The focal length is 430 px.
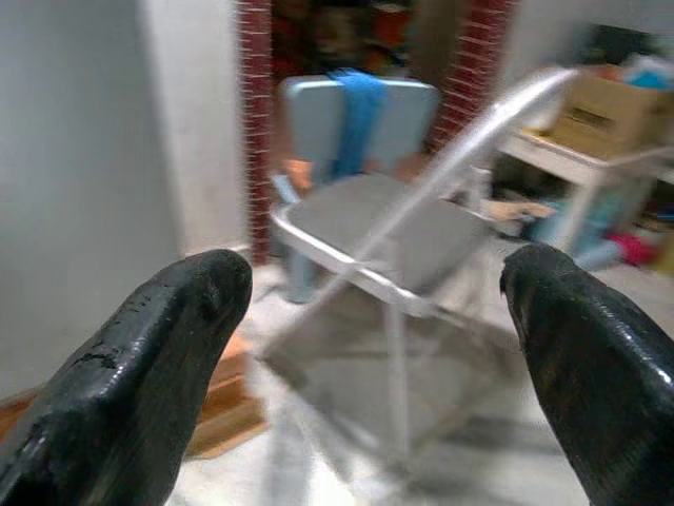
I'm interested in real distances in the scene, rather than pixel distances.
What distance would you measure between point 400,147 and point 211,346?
1060 millimetres

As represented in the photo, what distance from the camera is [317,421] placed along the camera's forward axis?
953mm

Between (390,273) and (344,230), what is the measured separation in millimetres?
178

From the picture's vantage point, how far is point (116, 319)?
0.066 metres

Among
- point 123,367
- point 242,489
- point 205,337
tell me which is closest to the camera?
point 123,367

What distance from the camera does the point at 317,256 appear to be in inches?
32.76

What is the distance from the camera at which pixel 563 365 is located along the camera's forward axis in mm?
76

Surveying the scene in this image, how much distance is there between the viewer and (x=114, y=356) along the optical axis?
5.9 centimetres

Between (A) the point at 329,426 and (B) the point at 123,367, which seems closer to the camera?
(B) the point at 123,367

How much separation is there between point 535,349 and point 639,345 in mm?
24

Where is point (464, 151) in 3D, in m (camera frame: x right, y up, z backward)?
(0.170, 0.126, -0.556)

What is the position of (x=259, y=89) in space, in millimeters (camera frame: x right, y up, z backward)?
(-200, 411, -1100)

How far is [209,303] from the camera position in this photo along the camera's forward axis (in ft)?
0.267

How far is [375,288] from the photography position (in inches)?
30.69

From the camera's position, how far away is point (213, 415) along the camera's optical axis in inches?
34.71

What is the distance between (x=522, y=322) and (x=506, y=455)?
0.985 meters

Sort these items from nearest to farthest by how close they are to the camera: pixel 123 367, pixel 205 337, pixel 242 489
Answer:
pixel 123 367, pixel 205 337, pixel 242 489

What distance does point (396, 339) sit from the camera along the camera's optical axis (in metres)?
0.773

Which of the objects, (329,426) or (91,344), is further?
(329,426)

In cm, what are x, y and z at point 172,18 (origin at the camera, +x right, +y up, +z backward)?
(-36.5, 50.8, -93.5)

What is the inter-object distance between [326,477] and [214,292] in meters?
0.900

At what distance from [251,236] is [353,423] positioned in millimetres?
642

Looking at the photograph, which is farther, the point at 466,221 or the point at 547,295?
the point at 466,221
